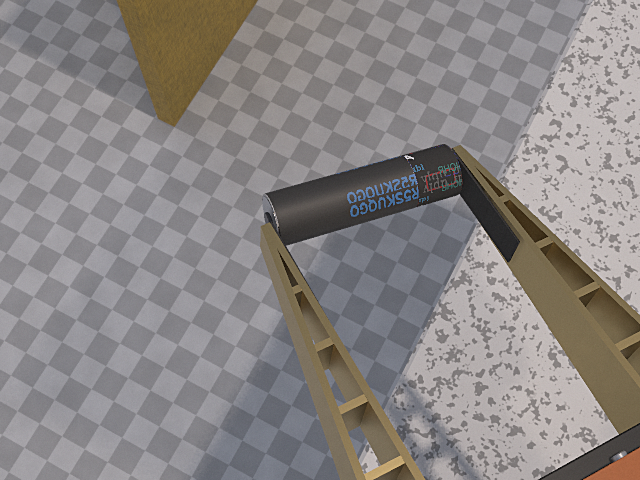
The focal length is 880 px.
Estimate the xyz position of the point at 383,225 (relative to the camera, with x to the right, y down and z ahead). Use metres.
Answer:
(0.098, -0.022, 1.359)

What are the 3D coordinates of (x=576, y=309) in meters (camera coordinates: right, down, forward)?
(0.077, 0.021, 0.267)

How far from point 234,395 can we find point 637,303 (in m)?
0.913

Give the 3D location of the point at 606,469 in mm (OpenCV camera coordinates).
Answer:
(77, 61, 237)

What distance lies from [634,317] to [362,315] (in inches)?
41.28

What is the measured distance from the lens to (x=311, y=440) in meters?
1.245

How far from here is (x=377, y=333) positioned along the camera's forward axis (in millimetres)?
1300

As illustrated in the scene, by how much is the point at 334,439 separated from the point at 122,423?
106.1 centimetres

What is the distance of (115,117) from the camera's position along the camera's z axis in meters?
1.423

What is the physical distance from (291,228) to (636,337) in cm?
10.9

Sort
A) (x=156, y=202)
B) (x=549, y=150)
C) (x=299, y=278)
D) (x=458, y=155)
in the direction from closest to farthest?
(x=299, y=278)
(x=458, y=155)
(x=549, y=150)
(x=156, y=202)

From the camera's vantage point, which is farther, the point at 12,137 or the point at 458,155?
the point at 12,137

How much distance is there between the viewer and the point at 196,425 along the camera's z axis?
4.106ft

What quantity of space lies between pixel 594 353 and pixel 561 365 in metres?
0.144

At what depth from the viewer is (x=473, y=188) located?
11.60 inches

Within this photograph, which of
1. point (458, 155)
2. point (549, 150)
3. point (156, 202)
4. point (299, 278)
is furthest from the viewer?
point (156, 202)

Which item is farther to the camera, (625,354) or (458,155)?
(458,155)

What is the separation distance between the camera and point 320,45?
4.829 feet

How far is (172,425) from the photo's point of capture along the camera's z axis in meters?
1.251

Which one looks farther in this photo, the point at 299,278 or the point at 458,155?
the point at 458,155

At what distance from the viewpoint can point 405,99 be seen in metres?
1.437

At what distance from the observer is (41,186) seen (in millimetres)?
1380

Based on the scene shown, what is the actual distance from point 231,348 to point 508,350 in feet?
3.000
